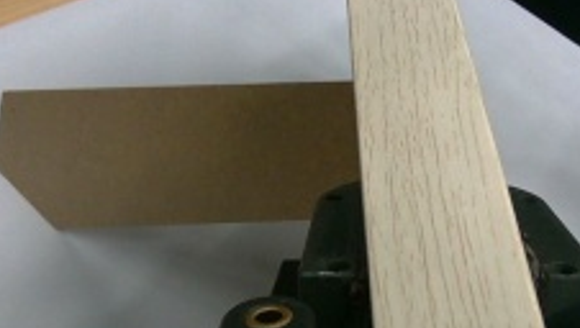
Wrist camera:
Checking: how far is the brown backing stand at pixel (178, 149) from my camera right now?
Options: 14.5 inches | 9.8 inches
9.8 inches

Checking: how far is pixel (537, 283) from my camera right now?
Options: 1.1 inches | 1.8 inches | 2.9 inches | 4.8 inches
2.9 inches

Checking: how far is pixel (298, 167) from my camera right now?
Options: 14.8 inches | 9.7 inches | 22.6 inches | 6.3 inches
9.7 inches

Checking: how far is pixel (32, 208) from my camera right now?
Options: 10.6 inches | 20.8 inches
10.6 inches

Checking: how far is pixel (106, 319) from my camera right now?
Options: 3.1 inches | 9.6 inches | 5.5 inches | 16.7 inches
9.6 inches

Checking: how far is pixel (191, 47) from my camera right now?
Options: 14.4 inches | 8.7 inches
14.4 inches

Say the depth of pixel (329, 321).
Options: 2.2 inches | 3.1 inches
3.1 inches

